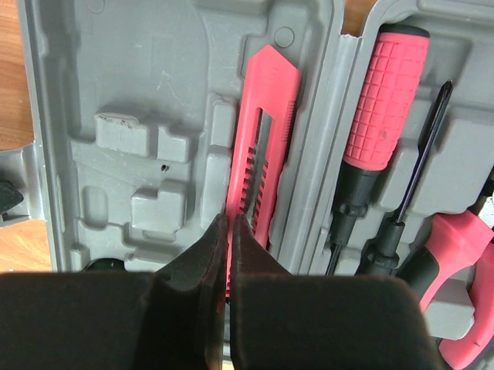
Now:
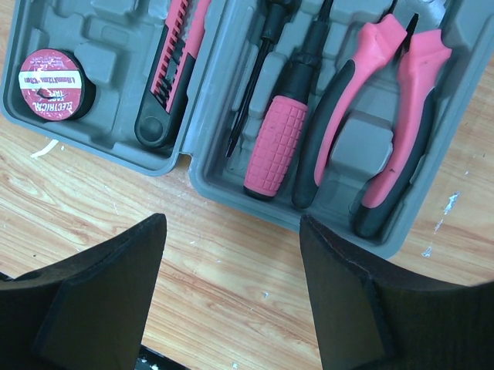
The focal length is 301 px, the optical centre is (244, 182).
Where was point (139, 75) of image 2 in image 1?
hidden
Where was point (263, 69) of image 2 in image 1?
[338, 269]
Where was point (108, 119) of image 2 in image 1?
hidden
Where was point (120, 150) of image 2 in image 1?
hidden
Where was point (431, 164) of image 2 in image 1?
out of view
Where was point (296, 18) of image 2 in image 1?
[367, 215]
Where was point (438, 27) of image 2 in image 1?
out of view
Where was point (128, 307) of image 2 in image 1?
on the gripper
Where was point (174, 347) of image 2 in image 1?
out of view
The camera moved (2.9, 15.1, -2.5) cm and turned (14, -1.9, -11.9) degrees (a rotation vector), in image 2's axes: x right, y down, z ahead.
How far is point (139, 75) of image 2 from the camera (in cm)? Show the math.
Match in image 1: hidden, so can't triangulate
Depth ≈ 18.4 cm
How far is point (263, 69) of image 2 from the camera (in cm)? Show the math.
Match in image 1: (338, 269)
Lens distortion: small
Corrected for the turn = (338, 269) rotated by (-14, 1.9, 11.9) degrees = (330, 380)
Disparity in y = 380 - 69 = 311 px
Pixels from centre = 380 - 182 = 198 px
Depth = (focal length · move down - pixels from centre · move ahead) / disparity = (301 · 15.1 - 198 · (-2.5)) / 311 = (4545.1 - (-495)) / 311 = 5040.1 / 311 = 16.2 cm
